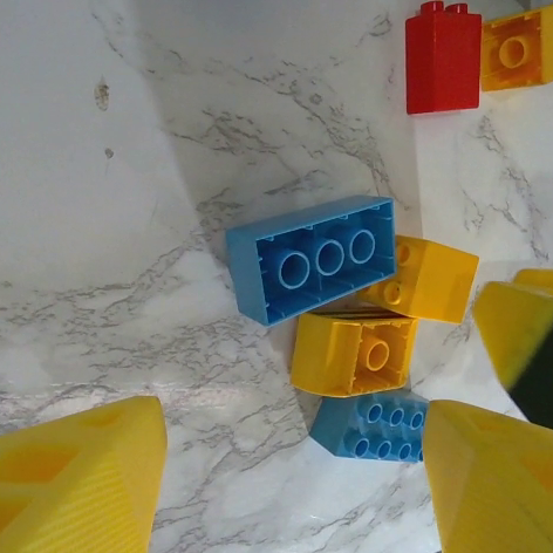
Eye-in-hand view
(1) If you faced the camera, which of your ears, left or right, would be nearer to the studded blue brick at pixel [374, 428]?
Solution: Left.
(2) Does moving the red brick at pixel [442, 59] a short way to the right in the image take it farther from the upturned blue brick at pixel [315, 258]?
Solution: Yes.
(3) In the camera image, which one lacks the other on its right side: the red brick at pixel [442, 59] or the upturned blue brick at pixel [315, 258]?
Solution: The red brick.
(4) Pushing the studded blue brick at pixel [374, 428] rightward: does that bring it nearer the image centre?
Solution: No.
